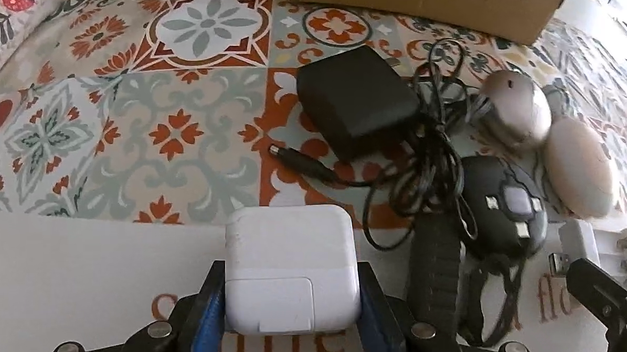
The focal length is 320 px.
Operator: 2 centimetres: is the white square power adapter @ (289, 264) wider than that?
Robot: Yes
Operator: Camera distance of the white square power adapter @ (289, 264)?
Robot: 98 millimetres
